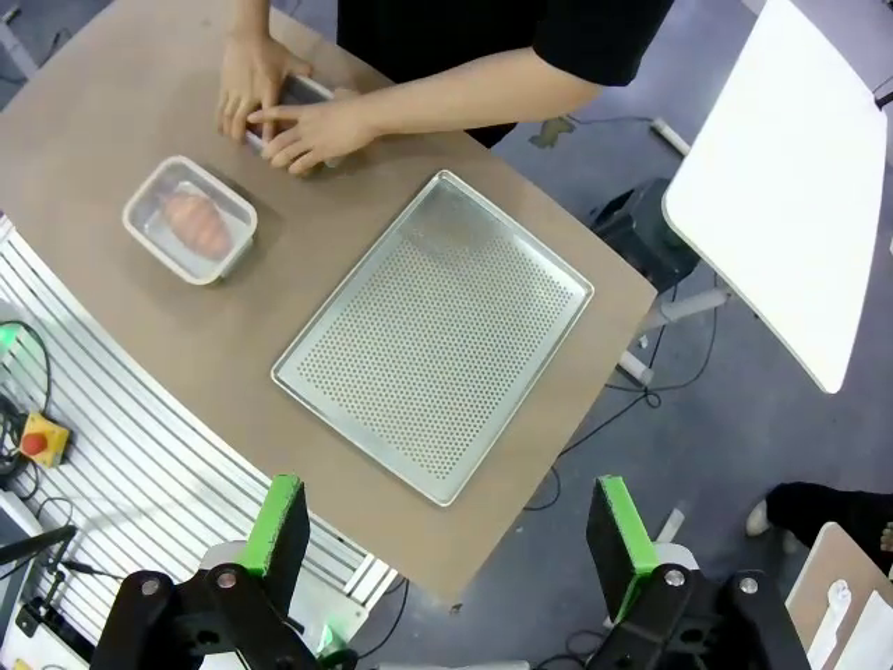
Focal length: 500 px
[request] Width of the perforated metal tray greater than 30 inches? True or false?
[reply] false
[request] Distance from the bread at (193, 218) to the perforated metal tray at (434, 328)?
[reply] The straight-line distance between the perforated metal tray and the bread is 15.3 inches.
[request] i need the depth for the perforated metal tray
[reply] The perforated metal tray has a depth from the camera of 28.2 inches.
